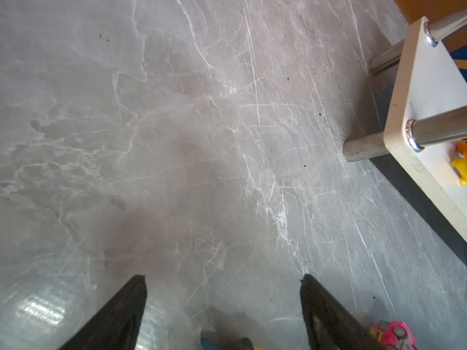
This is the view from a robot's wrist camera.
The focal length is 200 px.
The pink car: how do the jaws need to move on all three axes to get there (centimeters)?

right by 17.4; down by 14.1; forward by 4.8

